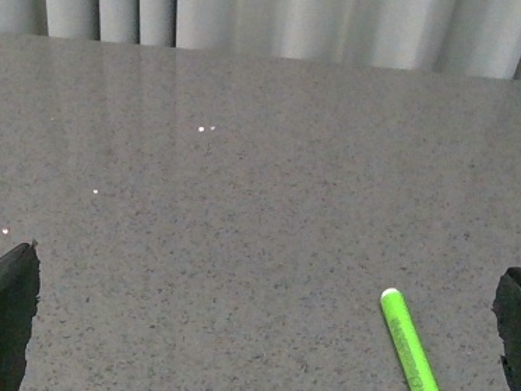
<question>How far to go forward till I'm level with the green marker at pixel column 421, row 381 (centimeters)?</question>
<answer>Roughly 13.1 cm.</answer>
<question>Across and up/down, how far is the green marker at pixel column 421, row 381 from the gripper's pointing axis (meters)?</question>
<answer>You'd move 0.110 m to the right and 0.205 m down.</answer>
